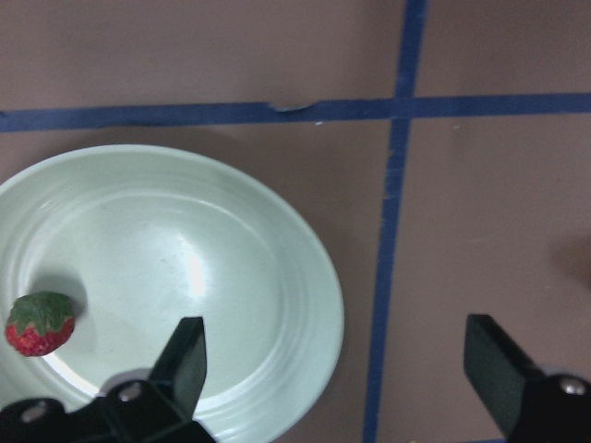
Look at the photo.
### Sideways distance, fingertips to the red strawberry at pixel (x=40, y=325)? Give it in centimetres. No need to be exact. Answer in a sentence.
To be in line with the red strawberry at pixel (x=40, y=325), the fingertips should slide 14 cm to the left.

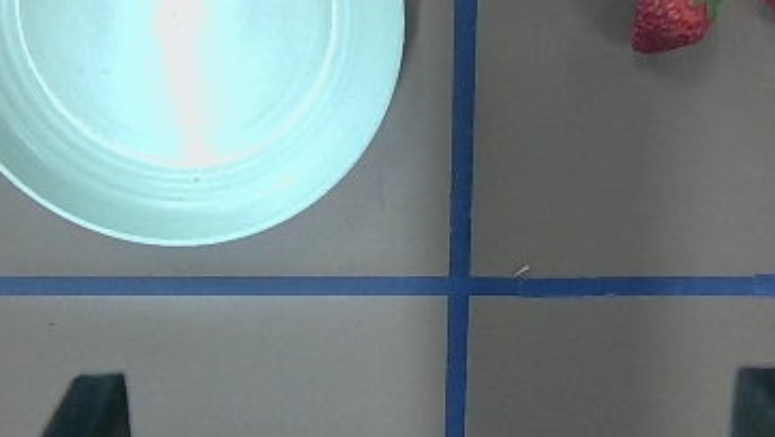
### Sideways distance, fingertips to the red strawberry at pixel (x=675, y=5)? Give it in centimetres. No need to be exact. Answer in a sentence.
To be in line with the red strawberry at pixel (x=675, y=5), the fingertips should slide 11 cm to the right.

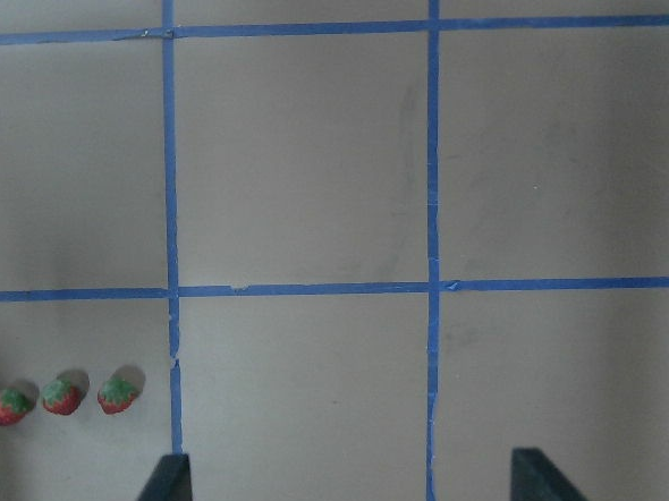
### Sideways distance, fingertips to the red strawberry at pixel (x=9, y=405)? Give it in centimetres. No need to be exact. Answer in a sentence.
To be in line with the red strawberry at pixel (x=9, y=405), the fingertips should slide 29 cm to the left.

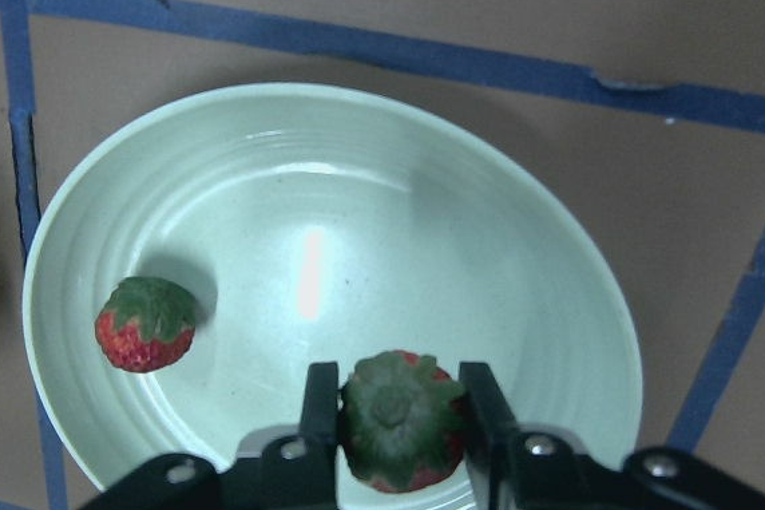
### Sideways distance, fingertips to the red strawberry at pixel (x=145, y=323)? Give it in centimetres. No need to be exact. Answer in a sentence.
To be in line with the red strawberry at pixel (x=145, y=323), the fingertips should slide 8 cm to the left.

